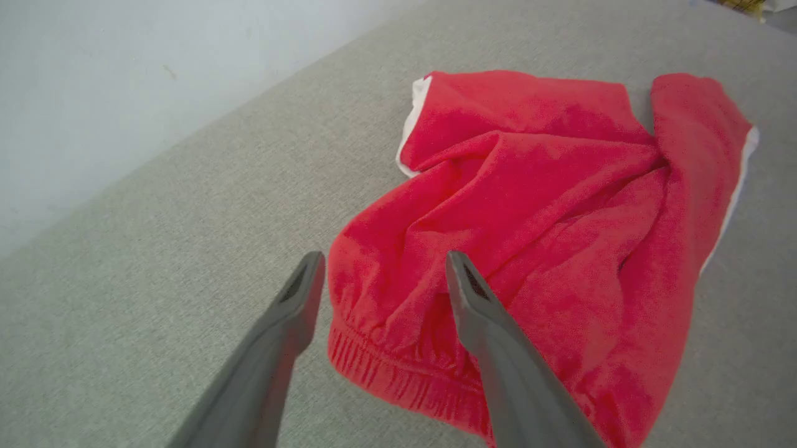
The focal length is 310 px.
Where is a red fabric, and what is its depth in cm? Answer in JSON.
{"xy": [576, 201], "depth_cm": 17.2}
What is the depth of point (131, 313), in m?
0.18
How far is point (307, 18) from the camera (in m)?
0.42
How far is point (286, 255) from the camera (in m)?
0.20
